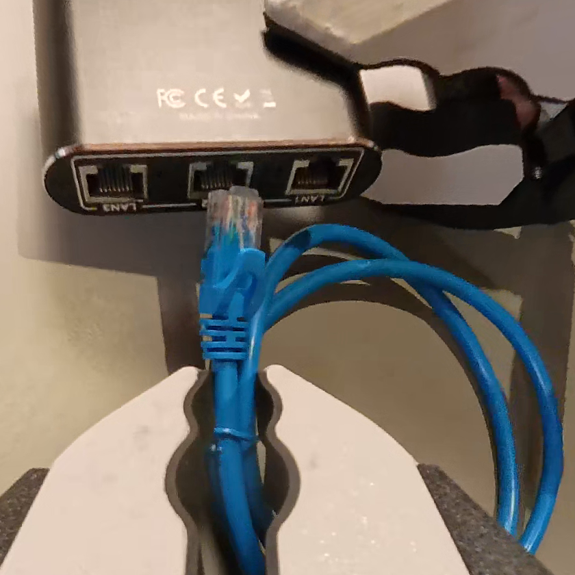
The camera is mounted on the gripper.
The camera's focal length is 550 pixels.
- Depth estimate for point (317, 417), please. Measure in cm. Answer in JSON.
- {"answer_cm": 10}
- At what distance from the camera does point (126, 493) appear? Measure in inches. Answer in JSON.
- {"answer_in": 3}
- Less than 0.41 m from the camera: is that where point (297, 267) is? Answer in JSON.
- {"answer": true}
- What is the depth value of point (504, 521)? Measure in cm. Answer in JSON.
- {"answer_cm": 18}
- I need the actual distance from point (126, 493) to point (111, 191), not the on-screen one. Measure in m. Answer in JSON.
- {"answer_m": 0.07}
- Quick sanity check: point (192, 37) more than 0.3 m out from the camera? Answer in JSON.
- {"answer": false}
